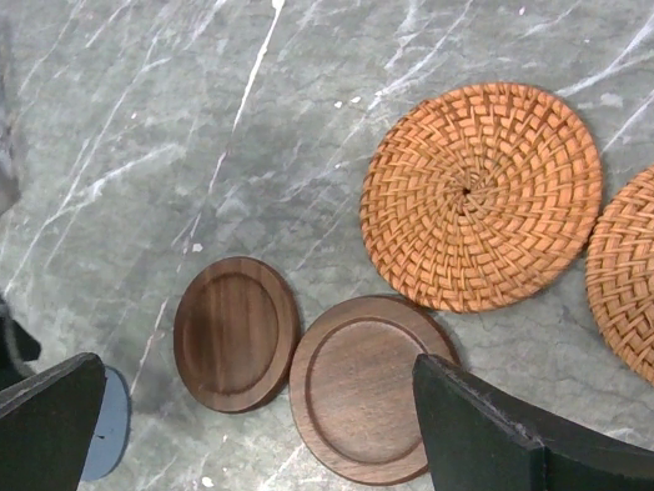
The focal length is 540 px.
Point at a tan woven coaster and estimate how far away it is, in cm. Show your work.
Position in the image: (483, 181)
Opposite edges: (363, 236), (598, 158)
Apparent span = sqrt((598 - 363)**2 + (236 - 158)**2) = 248 px
True span ~ 10.6 cm
Distance = focal length * true span / apparent span = 540 * 10.6 / 248 = 23.1 cm
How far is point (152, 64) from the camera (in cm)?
39.5
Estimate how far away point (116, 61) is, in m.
0.420
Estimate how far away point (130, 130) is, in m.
0.400
